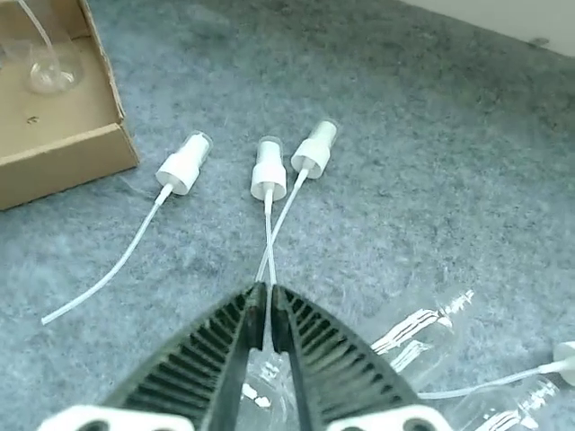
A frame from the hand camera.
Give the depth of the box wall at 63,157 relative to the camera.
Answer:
23.8 cm or so.
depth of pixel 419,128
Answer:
The camera is 30.7 cm from pixel 419,128.
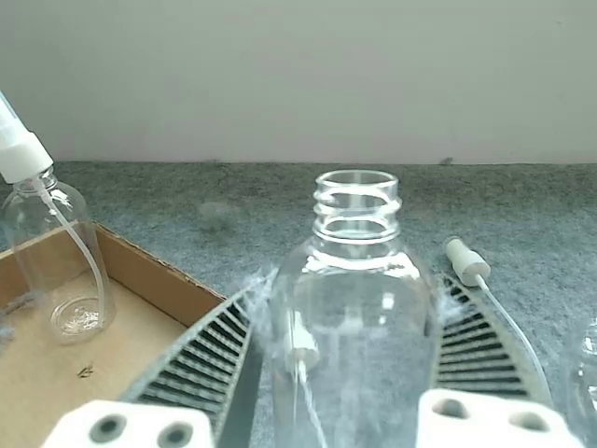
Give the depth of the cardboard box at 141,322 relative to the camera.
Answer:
27.1 cm or so.
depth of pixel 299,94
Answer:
The camera is 42.9 cm from pixel 299,94.
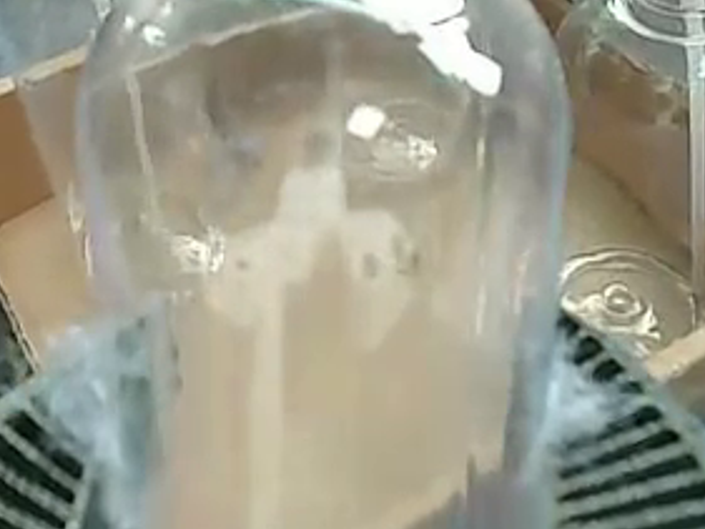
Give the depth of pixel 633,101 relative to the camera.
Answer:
21.0 cm or so.
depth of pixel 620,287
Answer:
The camera is 27.8 cm from pixel 620,287.
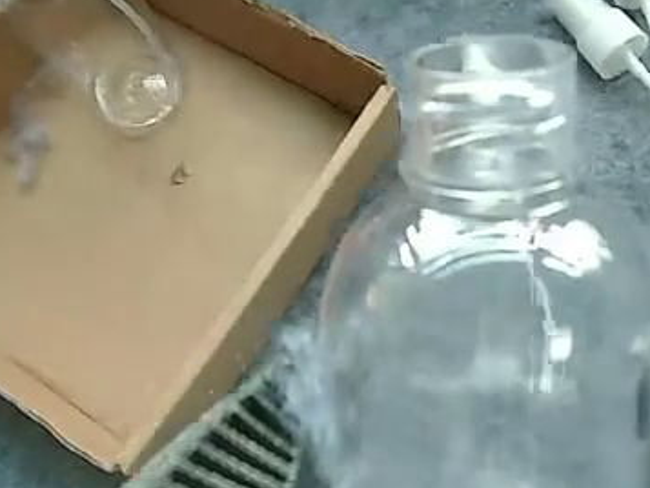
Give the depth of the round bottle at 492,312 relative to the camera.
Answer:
9.5 cm or so.
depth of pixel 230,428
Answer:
The camera is 10.7 cm from pixel 230,428.
